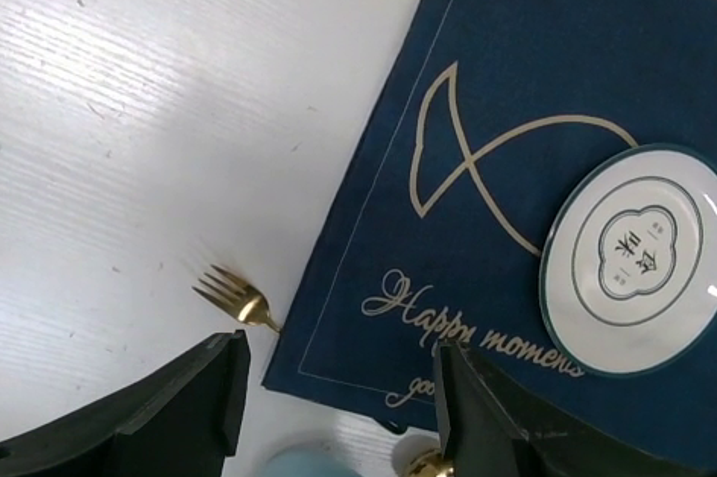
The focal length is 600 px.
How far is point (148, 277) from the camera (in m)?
0.368
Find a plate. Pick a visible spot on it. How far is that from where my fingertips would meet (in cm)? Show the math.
Where the fingertips would meet: at (337, 350), depth ≈ 14.9 cm
Plate: at (643, 243), depth ≈ 45.5 cm
Ahead = object depth − fingertip depth = 45.5 − 14.9 = 30.6 cm
Right of the fingertips ≈ 22.2 cm
Down from the fingertips ≈ -4.7 cm
Straight-line distance = √(ahead² + right² + down²) = √(30.6² + 22.2² + (-4.7)²) = 38.1 cm
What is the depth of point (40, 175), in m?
0.337
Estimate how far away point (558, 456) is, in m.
0.075
